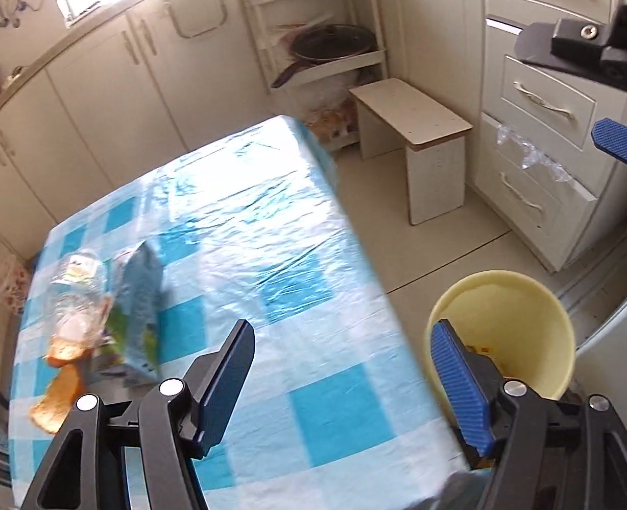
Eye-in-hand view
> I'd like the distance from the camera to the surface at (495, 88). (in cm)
About 49.1 cm.
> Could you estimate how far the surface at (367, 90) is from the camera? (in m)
About 0.805 m.
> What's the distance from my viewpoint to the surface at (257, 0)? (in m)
About 0.609 m.
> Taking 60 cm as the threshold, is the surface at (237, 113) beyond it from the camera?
Yep.
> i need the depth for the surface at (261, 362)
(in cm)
About 21.8 cm.
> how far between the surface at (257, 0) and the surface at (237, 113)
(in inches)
About 18.9 in.
